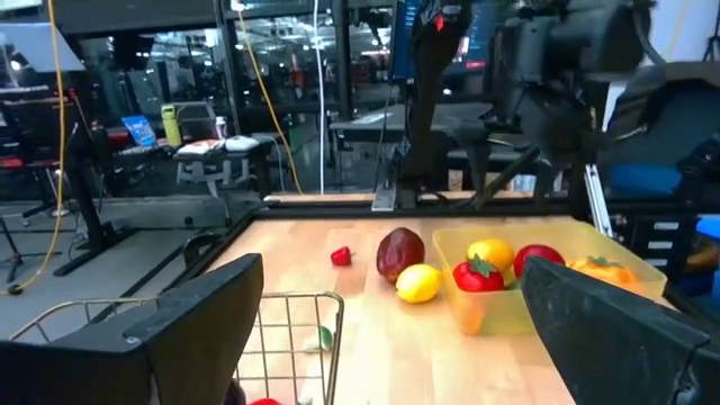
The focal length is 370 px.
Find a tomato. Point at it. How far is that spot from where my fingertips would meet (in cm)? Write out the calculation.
Where the fingertips would meet: at (397, 270), depth ~ 11.0 cm
Tomato: at (478, 279), depth ~ 46.4 cm
Forward = object depth - fingertip depth = 46.4 - 11.0 = 35.4 cm
Right of the fingertips ~ 13.7 cm
Down from the fingertips ~ 7.4 cm
Straight-line distance = sqrt(forward**2 + right**2 + down**2) = sqrt(35.4**2 + 13.7**2 + 7.4**2) = 38.7 cm
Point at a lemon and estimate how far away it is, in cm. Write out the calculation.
Pixel: (419, 282)
Opposite edges: (396, 284), (440, 284)
Size in pixels = 440 - 396 = 44 px
Physical size ~ 6.2 cm
Depth = focal length * physical size / size in pixels = 370 * 6.2 / 44 = 52.1 cm
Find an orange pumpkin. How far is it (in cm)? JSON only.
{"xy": [596, 268], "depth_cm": 46.1}
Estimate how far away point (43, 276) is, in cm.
227.9
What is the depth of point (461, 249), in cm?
59.8
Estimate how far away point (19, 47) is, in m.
2.52
